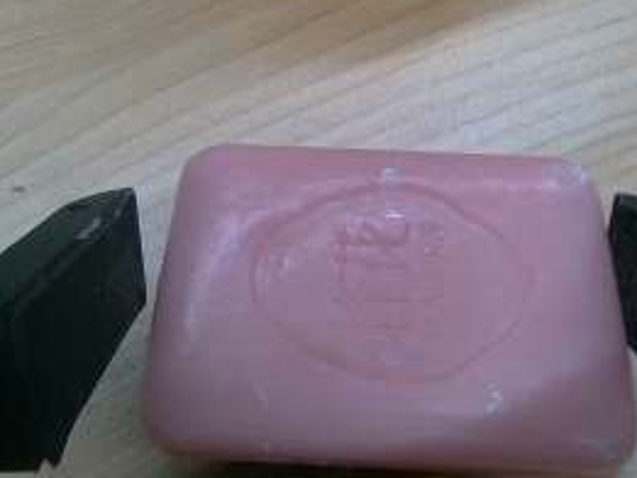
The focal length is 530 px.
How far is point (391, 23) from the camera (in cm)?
14.3
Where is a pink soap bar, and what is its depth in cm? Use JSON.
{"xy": [386, 325], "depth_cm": 7.3}
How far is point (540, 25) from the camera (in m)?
0.142
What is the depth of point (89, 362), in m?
0.075
